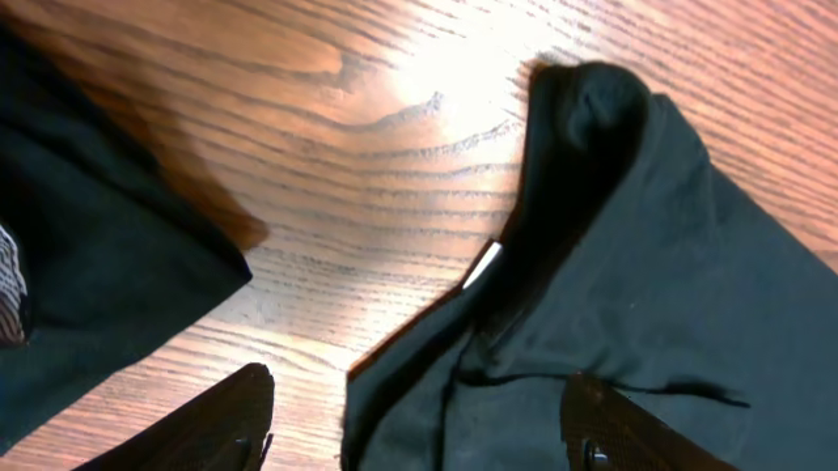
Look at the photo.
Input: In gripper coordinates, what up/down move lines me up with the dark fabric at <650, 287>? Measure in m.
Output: down 0.040
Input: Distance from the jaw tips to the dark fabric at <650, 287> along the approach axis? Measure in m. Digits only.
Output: 0.103
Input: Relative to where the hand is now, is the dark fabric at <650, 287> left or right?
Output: right
